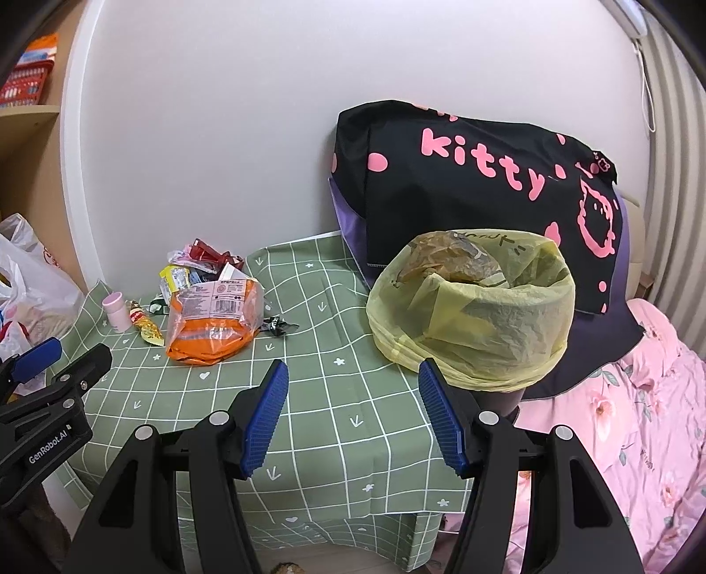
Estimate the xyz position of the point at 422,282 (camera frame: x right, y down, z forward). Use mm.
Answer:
(80, -17, 307)

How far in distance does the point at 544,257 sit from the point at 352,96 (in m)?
0.432

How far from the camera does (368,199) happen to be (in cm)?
42.0

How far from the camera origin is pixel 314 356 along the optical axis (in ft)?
1.201

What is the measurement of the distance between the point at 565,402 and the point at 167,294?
79.8cm

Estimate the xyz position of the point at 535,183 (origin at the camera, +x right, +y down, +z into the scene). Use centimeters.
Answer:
(36.9, -23.1, 42.9)

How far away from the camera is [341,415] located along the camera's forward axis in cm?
27.9

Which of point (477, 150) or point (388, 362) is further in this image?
point (477, 150)

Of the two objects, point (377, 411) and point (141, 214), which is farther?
point (141, 214)

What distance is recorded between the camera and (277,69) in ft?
1.162

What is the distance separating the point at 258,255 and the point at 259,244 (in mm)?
33

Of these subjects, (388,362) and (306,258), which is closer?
(388,362)

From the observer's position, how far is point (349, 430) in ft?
0.857

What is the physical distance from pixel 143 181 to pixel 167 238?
0.435 ft

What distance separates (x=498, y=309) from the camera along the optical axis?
0.242 meters

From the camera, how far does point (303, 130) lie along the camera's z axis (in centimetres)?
42.7

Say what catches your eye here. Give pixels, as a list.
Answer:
- pink floral bedspread (626, 433)

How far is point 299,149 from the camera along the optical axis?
44.3cm
